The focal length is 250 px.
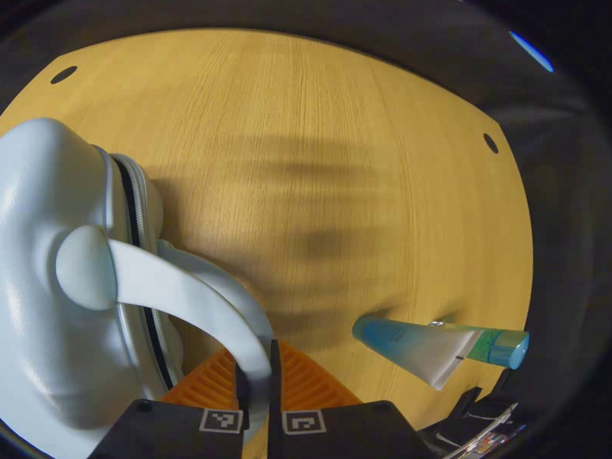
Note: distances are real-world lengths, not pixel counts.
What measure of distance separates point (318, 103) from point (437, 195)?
8.06 inches

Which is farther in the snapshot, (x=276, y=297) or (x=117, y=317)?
(x=276, y=297)

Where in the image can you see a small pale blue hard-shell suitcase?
(21, 287)

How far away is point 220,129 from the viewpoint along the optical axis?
0.227m

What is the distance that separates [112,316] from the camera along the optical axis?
6.9 cm

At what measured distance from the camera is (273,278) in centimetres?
21.4

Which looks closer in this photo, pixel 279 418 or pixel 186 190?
pixel 279 418

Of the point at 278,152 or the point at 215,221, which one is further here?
the point at 278,152

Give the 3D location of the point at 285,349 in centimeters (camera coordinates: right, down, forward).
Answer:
(-0.9, 7.4, 11.8)

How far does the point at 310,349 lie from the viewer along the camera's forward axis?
8.40 inches

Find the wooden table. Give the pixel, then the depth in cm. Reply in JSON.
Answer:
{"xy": [327, 157], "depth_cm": 25.7}

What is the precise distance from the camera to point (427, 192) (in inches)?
11.62

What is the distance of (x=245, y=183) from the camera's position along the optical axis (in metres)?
0.224

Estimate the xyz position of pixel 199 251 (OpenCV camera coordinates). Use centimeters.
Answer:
(-9.2, 2.1, 19.7)

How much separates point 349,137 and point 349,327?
240 mm

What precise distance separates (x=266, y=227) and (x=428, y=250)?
19.9 centimetres

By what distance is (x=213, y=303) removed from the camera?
0.084m

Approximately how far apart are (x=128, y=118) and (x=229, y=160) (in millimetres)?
142

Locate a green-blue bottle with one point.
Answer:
[498,346]

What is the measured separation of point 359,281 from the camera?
240 millimetres
